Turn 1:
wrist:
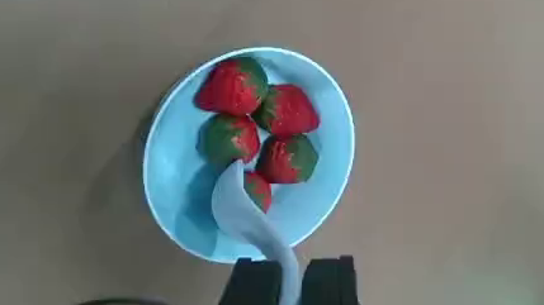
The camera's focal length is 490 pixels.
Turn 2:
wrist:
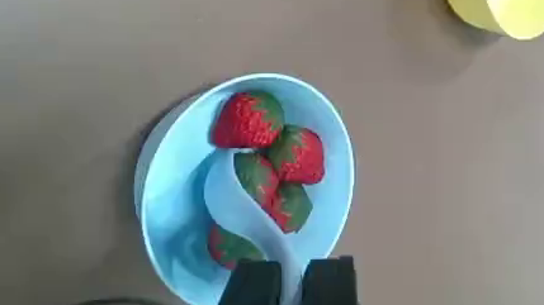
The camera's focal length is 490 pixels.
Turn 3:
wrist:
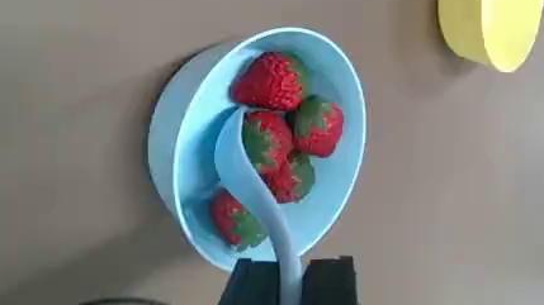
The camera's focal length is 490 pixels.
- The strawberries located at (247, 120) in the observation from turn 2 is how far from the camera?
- 24.3 cm
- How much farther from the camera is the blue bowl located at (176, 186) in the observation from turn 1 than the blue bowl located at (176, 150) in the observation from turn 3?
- 7.9 cm
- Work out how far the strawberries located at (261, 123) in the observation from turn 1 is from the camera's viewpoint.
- 27.6 cm
